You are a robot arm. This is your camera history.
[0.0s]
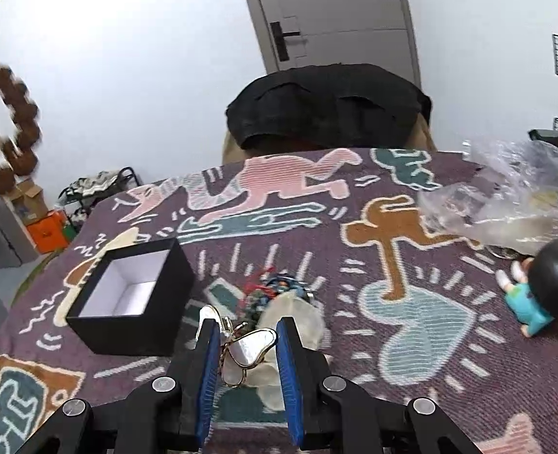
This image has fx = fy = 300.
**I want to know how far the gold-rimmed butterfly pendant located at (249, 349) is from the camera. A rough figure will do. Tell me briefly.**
The gold-rimmed butterfly pendant located at (249, 349) sits about 116 mm away.

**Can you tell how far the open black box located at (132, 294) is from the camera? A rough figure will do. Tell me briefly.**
Estimated at 327 mm.

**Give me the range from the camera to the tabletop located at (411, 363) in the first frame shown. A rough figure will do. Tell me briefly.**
202 mm, roughly.

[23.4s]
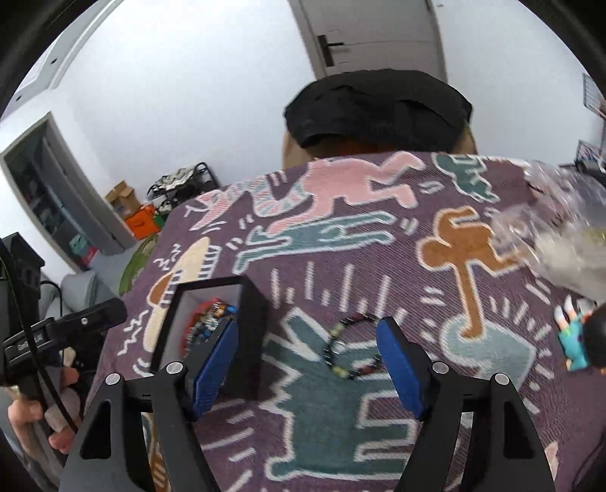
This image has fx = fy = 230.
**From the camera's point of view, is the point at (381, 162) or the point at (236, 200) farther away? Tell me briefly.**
The point at (236, 200), it's more distant.

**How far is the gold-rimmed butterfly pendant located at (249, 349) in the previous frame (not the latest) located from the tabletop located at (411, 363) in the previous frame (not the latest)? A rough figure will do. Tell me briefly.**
About 156 mm, straight-line.

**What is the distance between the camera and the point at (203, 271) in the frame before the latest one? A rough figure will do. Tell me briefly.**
348 mm or so.

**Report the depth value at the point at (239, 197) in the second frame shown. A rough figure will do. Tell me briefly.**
Looks like 442 mm.

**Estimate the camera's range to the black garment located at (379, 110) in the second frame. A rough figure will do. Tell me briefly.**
The depth is 462 mm.

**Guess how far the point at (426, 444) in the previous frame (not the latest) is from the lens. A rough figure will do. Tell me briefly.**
The depth is 48 mm.

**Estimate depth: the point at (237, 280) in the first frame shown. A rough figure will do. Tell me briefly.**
About 324 mm from the camera.

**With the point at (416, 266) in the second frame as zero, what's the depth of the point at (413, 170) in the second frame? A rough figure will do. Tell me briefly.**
Roughly 93 mm farther from the camera.

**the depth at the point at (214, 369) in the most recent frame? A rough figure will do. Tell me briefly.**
81 mm from the camera.

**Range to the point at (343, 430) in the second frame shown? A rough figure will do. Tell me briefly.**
It's 159 mm away.

